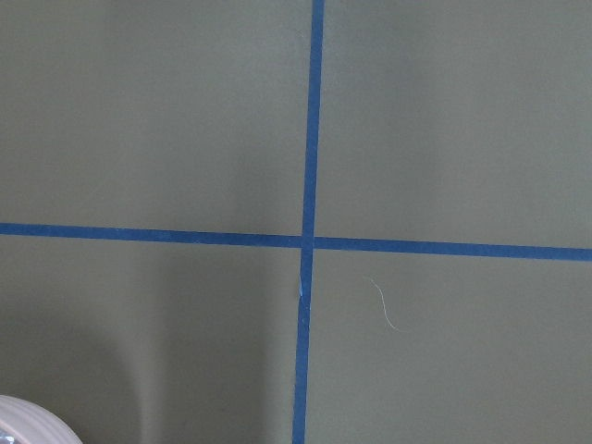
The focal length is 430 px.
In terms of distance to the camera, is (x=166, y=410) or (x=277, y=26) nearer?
(x=166, y=410)

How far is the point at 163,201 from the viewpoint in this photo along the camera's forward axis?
14.42 inches

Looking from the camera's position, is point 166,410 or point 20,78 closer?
point 166,410

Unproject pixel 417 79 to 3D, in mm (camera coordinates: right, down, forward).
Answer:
(103, -121, 366)

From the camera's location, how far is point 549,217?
354 millimetres

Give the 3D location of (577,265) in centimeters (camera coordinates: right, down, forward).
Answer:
(23.0, 3.6, 35.0)

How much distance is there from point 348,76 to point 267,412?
28.9 cm

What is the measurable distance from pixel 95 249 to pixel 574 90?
42.9 cm

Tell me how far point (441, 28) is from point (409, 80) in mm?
54

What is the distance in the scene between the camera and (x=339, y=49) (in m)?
0.371

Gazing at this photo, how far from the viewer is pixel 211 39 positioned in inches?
14.81

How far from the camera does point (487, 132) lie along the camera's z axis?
36.1 centimetres

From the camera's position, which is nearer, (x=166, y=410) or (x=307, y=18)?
(x=166, y=410)

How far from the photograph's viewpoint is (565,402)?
342 mm

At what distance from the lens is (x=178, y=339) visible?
35.6cm

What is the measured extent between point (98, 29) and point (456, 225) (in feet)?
1.170

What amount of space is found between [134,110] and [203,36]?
0.089 metres

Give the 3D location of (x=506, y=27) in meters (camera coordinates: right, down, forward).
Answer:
(0.180, -0.167, 0.367)

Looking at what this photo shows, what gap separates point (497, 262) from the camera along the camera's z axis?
1.156 ft

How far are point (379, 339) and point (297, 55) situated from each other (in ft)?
0.825

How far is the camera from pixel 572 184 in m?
0.355
